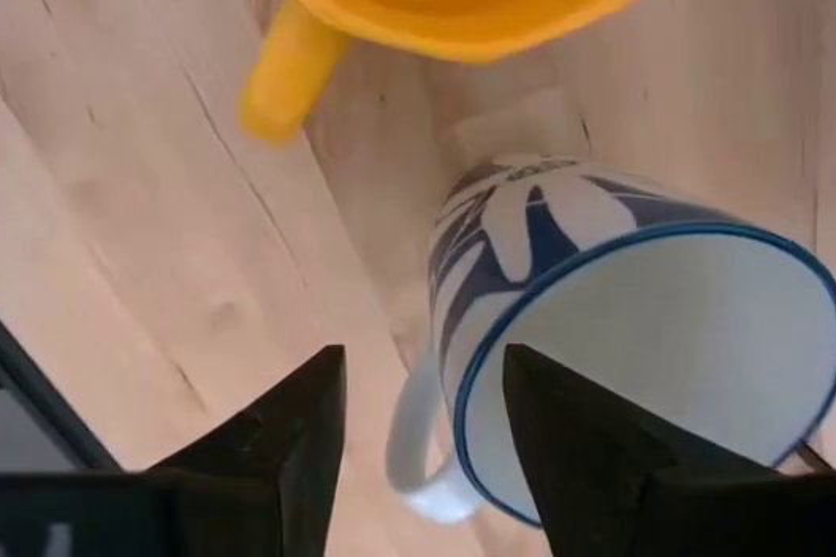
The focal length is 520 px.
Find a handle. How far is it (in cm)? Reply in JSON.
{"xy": [303, 45], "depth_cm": 9.8}
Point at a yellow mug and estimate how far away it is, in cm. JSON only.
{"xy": [455, 24], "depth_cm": 9.5}
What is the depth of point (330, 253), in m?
0.20
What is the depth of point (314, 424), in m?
0.08
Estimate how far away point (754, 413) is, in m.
0.12
